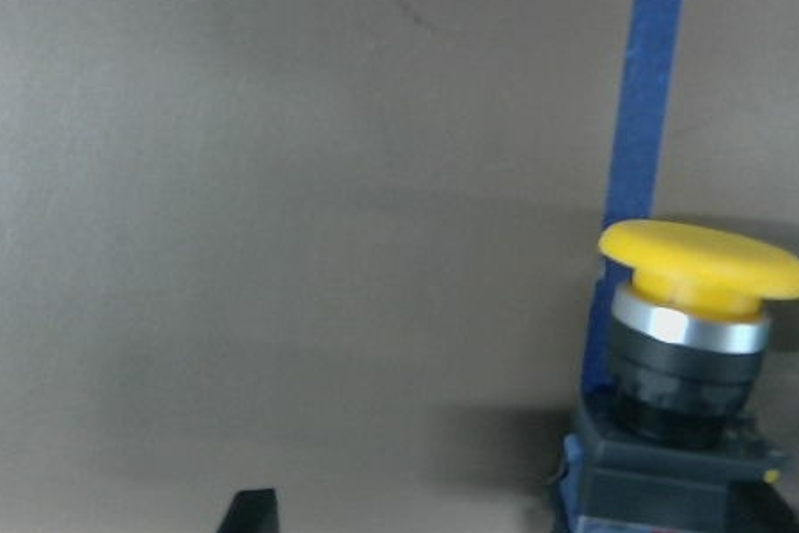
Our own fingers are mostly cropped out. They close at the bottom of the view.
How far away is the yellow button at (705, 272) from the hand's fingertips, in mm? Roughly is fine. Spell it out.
sixty-two millimetres

